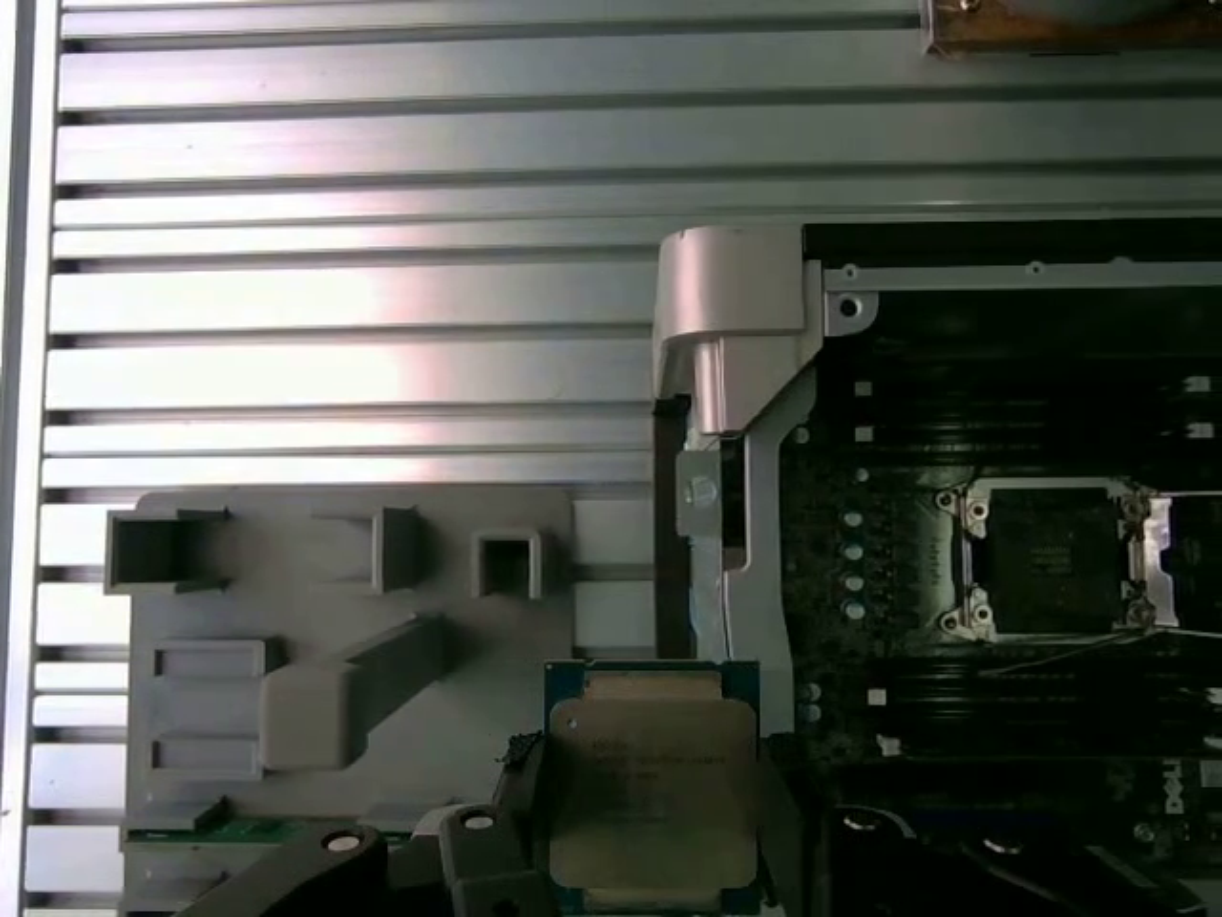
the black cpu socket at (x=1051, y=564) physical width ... 69 millimetres
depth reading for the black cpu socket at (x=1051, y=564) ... 340 millimetres
